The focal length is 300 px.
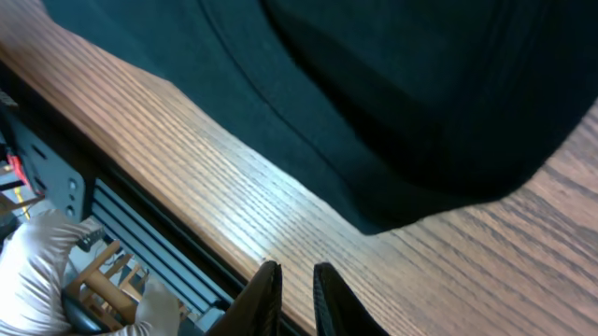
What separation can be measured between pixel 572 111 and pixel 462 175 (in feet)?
0.132

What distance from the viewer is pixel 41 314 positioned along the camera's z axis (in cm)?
81.1

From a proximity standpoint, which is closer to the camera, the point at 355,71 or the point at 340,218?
the point at 355,71

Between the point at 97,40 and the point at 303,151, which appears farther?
the point at 97,40

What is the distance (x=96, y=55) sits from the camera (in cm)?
19.2

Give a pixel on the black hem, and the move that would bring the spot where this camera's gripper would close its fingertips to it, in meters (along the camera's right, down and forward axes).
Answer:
(293,93), offset (-0.001, -0.068, 0.044)

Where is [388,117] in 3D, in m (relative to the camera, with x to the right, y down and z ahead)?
(0.038, -0.021, 0.126)

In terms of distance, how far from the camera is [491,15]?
0.098 m

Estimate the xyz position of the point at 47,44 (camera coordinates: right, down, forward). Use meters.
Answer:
(-0.174, -0.086, 0.210)

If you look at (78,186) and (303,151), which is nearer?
(303,151)

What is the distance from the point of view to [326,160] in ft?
0.472

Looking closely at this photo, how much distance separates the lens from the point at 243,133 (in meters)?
0.164

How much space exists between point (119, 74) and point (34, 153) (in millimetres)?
114

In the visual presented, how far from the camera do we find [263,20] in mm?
131

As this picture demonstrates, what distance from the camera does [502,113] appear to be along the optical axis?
0.357 ft

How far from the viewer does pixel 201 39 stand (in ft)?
0.487

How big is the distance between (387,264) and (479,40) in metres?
0.114

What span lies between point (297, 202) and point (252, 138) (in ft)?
0.143
